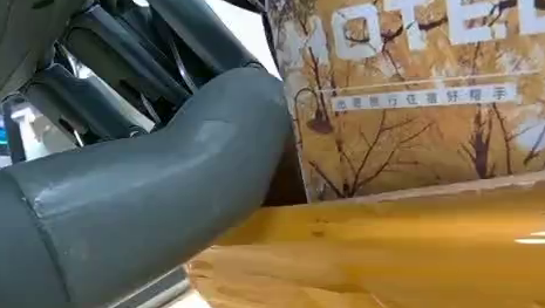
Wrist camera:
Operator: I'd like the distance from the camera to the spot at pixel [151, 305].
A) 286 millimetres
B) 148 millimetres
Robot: A)
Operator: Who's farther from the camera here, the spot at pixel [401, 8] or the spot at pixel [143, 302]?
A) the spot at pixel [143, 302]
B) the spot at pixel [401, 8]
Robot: A)
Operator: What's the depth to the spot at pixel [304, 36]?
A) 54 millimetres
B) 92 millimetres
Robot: B)
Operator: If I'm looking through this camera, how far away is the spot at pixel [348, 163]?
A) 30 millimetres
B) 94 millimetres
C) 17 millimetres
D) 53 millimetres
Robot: B)
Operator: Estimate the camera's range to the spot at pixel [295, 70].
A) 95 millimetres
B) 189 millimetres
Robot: A)
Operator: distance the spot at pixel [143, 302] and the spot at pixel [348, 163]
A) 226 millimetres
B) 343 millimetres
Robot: A)
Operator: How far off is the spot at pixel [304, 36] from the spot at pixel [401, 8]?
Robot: 19 millimetres
